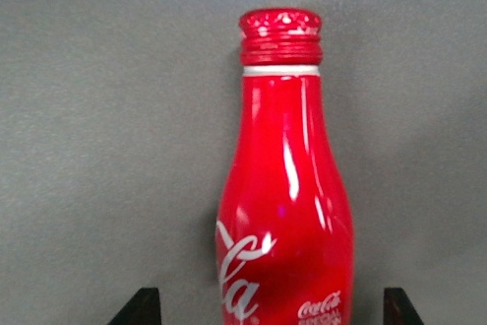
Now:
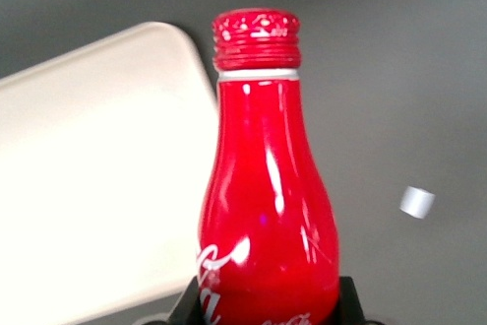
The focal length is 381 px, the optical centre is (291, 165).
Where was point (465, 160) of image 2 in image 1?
[360, 171]
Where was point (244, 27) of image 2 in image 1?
moved
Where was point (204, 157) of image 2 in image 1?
out of view
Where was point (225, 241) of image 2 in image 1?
moved
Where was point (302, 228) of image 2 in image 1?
moved
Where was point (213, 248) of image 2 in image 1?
moved
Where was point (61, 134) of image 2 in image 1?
out of view
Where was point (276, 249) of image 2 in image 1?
moved
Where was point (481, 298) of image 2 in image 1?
out of view
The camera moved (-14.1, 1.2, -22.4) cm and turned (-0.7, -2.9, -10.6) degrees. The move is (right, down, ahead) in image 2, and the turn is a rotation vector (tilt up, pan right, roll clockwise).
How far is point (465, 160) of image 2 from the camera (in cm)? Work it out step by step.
Same point in image 1: (360, 171)
Lens distortion: small
With the camera's turn undone = (360, 171) rotated by (0.7, 2.9, 10.6) degrees = (378, 181)
Shift in x = 378 - 465 = -87 px
Pixels from centre = 378 - 291 = 87 px
Depth = (focal length * move right - pixels from centre * move ahead) / shift = (381 * (-14.1) - 87 * (-22.4)) / (-87) = (-5372.1 - (-1948.8)) / (-87) = -3423.3 / (-87) = 39.3 cm
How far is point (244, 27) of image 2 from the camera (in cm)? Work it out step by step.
Same point in image 1: it moved, so can't triangulate
Depth by eye ≈ 11.4 cm
